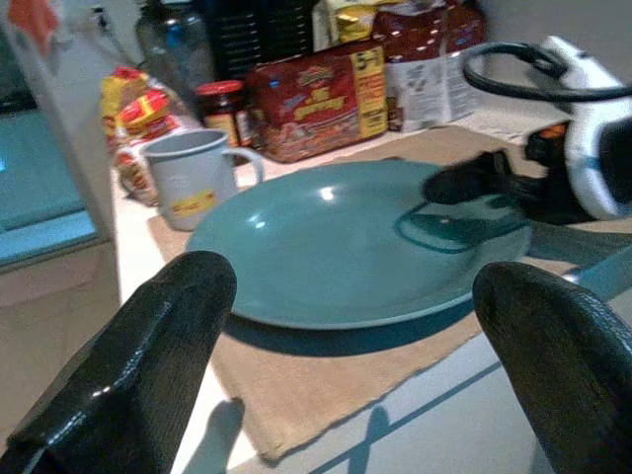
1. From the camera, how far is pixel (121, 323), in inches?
2.6 in, roughly.
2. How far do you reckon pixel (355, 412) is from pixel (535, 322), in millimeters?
Close to 140 mm.
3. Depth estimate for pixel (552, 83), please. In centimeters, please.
Roughly 23.9 cm from the viewpoint.
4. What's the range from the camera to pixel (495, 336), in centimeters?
It's 9.3 cm away.
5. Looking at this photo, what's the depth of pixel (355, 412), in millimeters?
About 196 mm.
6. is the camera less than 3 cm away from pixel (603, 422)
no
